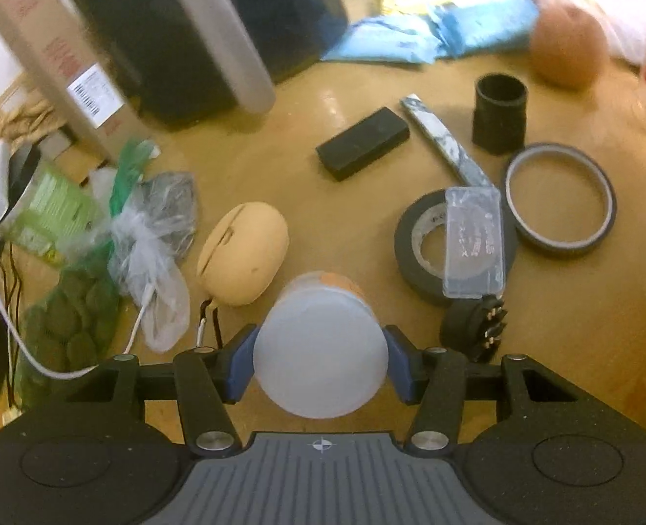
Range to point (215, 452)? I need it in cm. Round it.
Maybe 6 centimetres.
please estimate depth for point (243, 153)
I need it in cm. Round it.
32 centimetres or so.
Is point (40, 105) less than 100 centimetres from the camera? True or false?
true
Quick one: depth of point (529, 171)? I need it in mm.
Depth: 223 millimetres.
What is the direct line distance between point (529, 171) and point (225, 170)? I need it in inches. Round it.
It's about 10 inches.
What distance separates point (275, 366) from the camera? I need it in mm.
It's 128 millimetres away.
